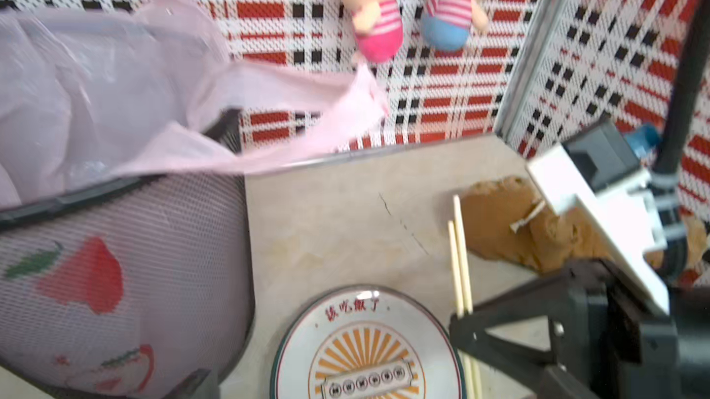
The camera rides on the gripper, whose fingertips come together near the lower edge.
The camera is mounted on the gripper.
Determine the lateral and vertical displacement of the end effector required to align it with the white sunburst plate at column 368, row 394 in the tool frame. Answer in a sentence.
The alignment correction needed for the white sunburst plate at column 368, row 394 in the gripper's frame is 0.3 inches left and 9.4 inches down.
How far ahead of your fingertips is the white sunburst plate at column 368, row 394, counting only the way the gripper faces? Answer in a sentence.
Along the gripper's pointing direction, the white sunburst plate at column 368, row 394 lies ahead of the fingertips by 6.3 inches.
